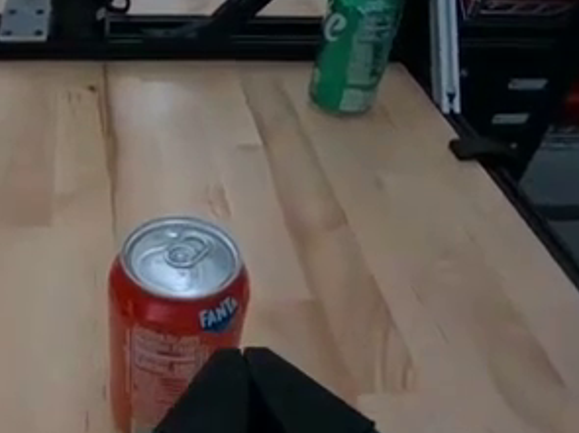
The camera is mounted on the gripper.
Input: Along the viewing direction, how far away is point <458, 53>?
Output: I'd say 706 mm.
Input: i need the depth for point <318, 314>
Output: It's 438 mm away.
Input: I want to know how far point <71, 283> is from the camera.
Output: 418 mm, roughly.
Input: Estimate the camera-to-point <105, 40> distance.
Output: It's roughly 665 mm from the lens.
